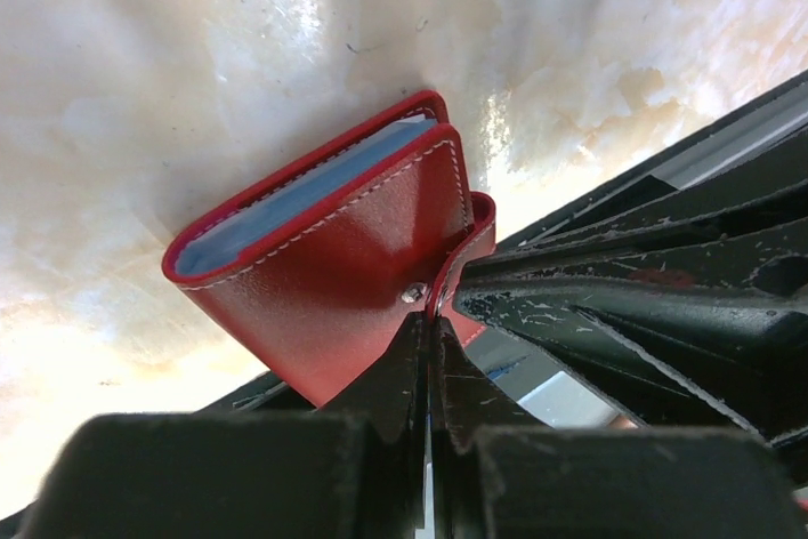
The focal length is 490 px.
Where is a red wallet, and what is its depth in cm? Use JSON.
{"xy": [316, 292], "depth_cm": 12.3}
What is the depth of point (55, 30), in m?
0.078
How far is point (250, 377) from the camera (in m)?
0.162
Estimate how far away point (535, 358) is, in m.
0.281
